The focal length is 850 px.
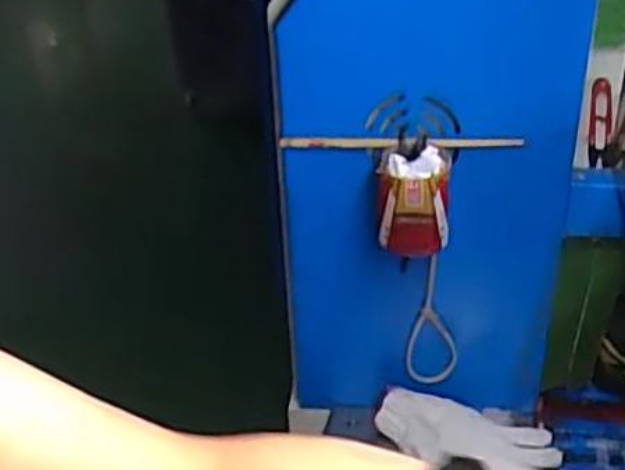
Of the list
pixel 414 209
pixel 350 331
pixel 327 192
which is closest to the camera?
pixel 414 209

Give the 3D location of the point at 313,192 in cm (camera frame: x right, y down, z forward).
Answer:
(0.1, -4.2, 85.5)

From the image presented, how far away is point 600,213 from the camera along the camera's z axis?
81.4 cm

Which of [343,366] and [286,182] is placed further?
[343,366]

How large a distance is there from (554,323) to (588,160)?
20.0 centimetres

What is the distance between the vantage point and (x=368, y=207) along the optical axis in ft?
2.77

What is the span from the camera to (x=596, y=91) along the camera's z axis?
0.78m

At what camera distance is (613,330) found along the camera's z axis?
3.139 feet

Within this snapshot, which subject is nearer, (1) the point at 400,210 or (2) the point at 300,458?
(2) the point at 300,458

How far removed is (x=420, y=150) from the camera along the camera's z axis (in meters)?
0.79

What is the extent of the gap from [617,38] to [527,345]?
37.1cm

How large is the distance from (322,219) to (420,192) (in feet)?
0.47

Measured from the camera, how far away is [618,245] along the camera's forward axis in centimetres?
86.5

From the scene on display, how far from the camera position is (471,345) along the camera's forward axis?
3.255 feet

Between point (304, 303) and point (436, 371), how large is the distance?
165 mm

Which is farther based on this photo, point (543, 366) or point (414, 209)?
point (543, 366)

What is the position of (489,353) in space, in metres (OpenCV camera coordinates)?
(0.210, 0.141, 0.985)

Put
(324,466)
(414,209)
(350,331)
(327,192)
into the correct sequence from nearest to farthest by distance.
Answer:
(324,466) → (414,209) → (327,192) → (350,331)

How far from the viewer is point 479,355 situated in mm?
990

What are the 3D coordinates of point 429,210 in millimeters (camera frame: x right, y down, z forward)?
(106, -22, 766)

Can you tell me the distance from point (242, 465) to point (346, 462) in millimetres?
47

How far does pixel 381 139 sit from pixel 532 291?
27.1cm

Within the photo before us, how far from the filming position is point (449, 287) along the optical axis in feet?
3.24
